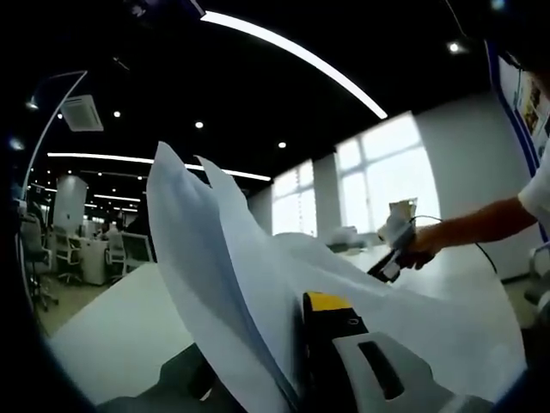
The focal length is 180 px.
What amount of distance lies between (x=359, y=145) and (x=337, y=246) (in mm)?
1835

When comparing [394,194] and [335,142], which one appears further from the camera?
[335,142]

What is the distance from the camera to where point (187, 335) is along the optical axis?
165 mm

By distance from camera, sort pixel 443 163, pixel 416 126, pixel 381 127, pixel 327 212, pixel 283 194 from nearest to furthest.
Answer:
pixel 443 163, pixel 416 126, pixel 381 127, pixel 327 212, pixel 283 194

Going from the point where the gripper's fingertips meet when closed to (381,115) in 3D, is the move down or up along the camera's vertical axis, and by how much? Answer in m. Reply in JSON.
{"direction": "up", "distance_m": 1.419}

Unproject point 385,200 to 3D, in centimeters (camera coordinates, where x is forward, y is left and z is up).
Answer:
(256.5, -145.8, 10.7)

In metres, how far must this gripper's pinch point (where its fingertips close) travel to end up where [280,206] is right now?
4.759

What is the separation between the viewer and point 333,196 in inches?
134.46

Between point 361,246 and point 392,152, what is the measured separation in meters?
1.598

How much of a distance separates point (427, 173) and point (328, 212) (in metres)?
1.980

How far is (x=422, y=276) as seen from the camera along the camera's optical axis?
1.234ft

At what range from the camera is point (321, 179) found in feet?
12.138

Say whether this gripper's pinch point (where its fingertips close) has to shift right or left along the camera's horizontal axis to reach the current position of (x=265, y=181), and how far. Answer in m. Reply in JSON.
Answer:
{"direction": "left", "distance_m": 0.823}

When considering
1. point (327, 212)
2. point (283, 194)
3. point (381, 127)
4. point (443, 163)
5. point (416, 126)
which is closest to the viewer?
point (443, 163)

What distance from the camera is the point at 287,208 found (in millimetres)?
4615

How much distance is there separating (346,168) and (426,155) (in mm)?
1535

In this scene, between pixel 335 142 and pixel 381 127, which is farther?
pixel 335 142

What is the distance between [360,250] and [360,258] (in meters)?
0.632

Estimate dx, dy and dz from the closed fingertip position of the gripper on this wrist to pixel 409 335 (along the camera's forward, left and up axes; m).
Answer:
(0.017, -0.144, -0.105)

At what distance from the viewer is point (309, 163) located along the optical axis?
4117 millimetres

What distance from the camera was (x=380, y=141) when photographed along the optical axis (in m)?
2.684

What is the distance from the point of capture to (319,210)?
3.676 meters

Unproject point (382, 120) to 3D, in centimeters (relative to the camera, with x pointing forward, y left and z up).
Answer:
(263.3, -159.6, 152.4)

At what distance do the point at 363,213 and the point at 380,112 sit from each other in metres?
1.658

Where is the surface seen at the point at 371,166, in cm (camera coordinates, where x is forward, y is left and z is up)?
(281.3, -135.1, 68.4)

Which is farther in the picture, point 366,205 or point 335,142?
point 335,142

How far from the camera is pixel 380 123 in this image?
267.7cm
